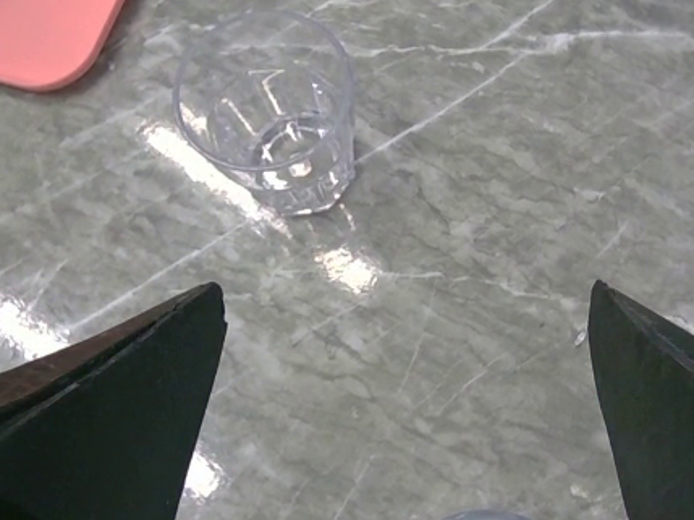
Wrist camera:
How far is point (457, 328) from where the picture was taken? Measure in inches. 13.5 inches
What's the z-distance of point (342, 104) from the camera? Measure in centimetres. 37.9 centimetres
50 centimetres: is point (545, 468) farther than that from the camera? Nope
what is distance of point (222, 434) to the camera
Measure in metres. 0.346 metres
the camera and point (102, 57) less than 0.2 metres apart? Nope
